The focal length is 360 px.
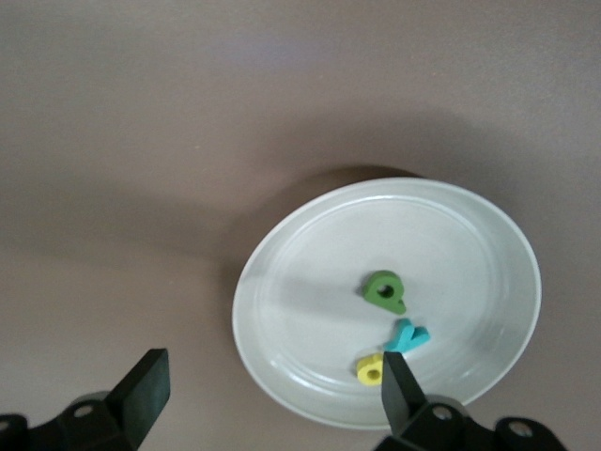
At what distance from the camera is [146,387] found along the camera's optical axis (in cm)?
12.8

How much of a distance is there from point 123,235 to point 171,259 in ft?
0.112

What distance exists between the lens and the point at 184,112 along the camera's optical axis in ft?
0.677

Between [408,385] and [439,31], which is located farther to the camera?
[439,31]

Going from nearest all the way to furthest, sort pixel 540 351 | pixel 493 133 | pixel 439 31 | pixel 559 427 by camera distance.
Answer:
pixel 439 31 < pixel 493 133 < pixel 540 351 < pixel 559 427

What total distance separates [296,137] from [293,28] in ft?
0.186

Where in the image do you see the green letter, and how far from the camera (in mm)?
[386,291], 247 mm

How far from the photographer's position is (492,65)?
0.648ft

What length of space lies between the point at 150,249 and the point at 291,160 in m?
0.112

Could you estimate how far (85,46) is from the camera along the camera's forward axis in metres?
0.192

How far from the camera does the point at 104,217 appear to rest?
0.232 m

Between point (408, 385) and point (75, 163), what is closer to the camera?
point (408, 385)

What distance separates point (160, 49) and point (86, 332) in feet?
0.680

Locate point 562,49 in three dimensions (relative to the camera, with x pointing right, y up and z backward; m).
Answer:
(0.140, 0.096, -0.195)

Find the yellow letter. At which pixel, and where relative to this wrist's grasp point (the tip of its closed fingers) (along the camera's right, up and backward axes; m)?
[370, 369], offset (0.063, -0.050, -0.114)

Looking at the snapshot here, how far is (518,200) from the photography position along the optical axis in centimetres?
22.9

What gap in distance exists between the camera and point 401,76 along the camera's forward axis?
199 mm

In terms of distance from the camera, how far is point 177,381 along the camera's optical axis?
0.946 feet

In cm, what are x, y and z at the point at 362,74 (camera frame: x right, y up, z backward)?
(3.3, 8.4, -19.9)

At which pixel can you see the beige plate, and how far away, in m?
(310,282), 0.245 m
